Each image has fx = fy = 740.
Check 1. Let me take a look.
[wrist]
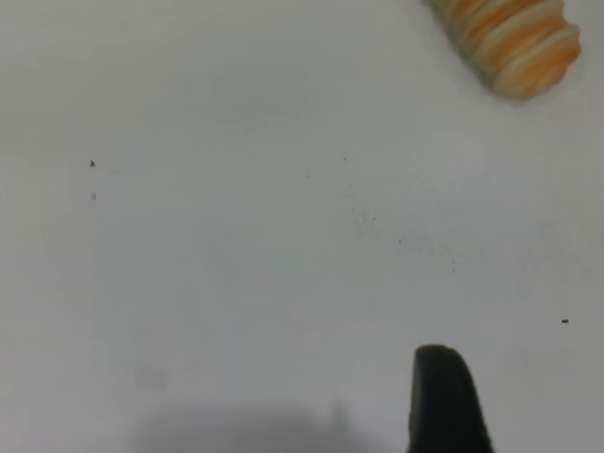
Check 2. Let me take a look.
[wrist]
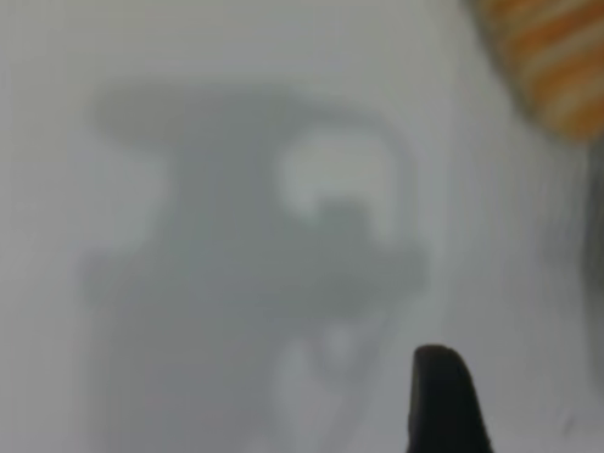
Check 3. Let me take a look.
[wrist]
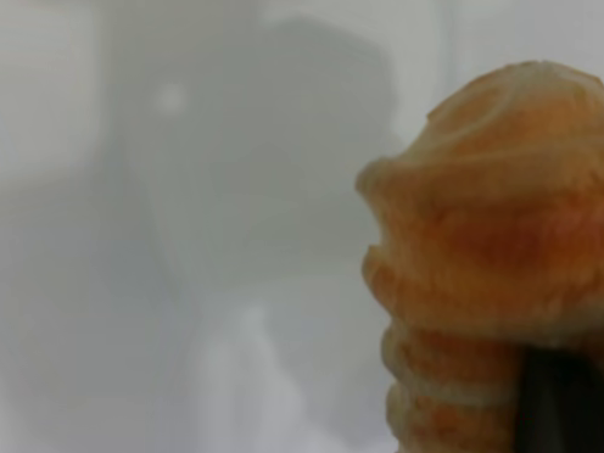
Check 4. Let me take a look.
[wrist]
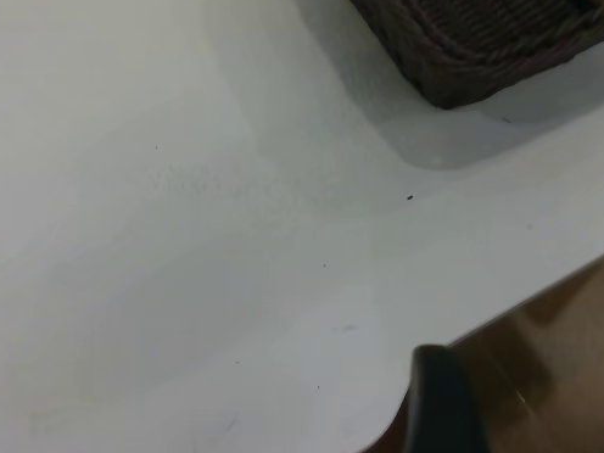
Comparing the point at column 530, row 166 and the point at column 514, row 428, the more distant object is the point at column 514, row 428.
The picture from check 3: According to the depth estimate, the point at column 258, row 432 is 10.5 in from the camera.
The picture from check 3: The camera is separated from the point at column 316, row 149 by 9.7 in.
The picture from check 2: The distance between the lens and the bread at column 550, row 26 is 12.2 in.
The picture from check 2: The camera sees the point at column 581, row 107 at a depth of 12.5 in.
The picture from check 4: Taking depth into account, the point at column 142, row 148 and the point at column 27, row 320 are 4.8 in apart.
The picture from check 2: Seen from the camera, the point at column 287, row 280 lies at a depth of 13.6 in.
